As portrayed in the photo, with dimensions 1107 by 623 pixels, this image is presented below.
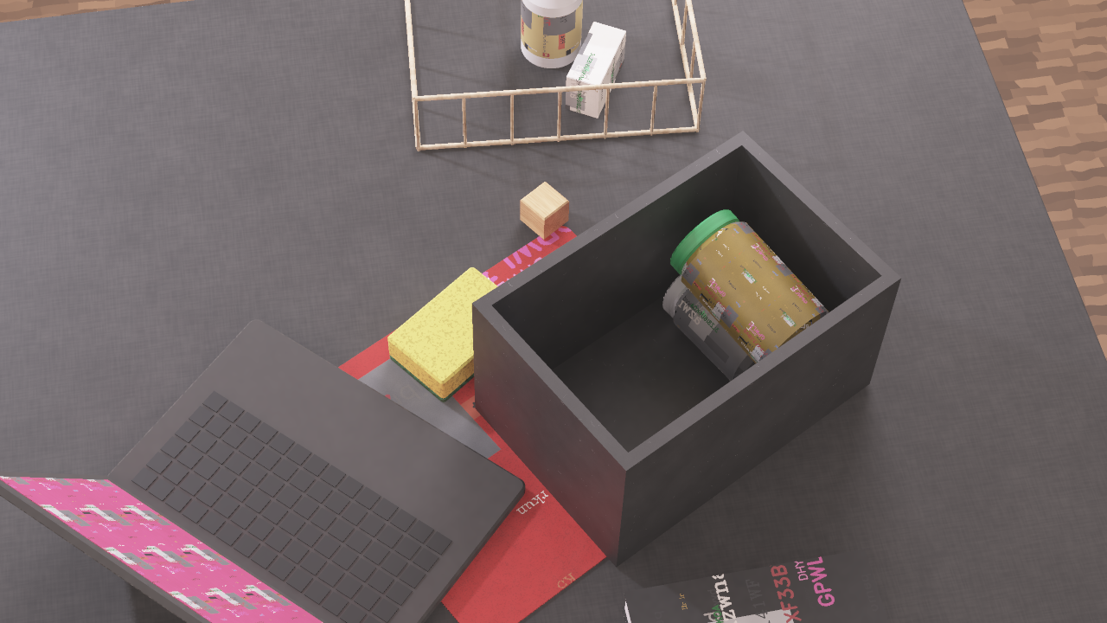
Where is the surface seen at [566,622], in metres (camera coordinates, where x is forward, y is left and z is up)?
(1.581, -0.011, -0.262)

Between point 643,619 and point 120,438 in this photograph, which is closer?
point 643,619

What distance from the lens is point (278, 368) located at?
66.93 inches

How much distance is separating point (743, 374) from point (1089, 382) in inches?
15.56

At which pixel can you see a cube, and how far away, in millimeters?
(544, 210), 1778 millimeters

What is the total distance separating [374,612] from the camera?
5.143 ft

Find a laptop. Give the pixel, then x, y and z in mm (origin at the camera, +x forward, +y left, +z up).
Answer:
(282,497), at (1626, 235, -161)

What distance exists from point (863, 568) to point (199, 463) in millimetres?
580

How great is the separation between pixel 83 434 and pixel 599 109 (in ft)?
1.960

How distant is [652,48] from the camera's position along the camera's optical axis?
1.940 meters

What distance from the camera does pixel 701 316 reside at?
1.685m

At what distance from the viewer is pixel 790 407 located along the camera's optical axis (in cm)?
161.9

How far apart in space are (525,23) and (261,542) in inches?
23.82

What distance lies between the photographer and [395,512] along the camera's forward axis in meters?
1.621

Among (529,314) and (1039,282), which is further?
(1039,282)

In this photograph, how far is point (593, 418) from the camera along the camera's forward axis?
1493mm

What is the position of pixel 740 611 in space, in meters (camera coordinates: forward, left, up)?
(1.556, -0.155, -0.248)

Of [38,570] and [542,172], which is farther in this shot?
[542,172]

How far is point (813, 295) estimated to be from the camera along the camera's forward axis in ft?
5.311
